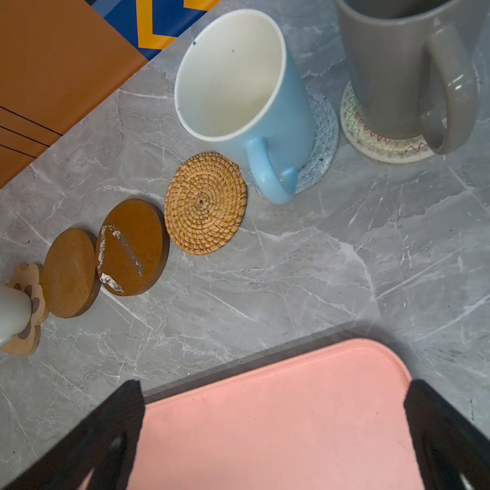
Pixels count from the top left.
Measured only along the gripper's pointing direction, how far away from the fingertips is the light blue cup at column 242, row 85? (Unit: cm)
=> approx. 18.5 cm
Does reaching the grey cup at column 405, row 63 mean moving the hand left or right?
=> right
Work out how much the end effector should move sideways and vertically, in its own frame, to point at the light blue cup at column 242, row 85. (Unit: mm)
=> 25 mm to the left, 90 mm up
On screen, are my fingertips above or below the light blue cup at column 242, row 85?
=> below
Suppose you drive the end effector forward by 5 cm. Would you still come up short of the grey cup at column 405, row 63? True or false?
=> true
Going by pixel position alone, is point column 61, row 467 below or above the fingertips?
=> below
